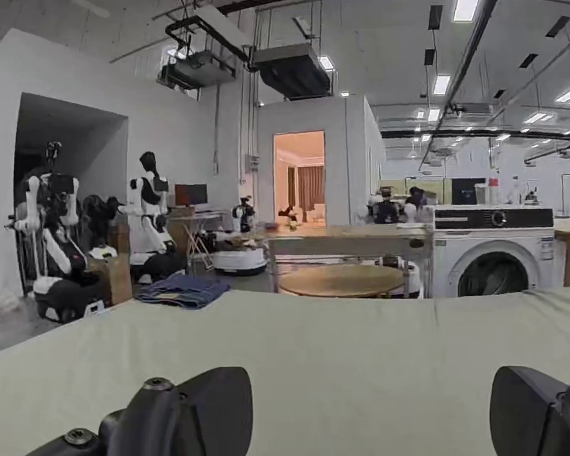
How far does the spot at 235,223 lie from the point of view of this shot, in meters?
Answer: I'd say 3.863 meters.
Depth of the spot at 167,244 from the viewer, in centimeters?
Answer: 370.6 centimeters from the camera.
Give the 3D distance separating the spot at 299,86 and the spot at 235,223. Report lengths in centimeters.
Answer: It's about 336.1 centimeters.
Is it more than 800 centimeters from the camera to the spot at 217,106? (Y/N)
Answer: N
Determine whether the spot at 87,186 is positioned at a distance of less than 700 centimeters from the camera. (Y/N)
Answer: Y
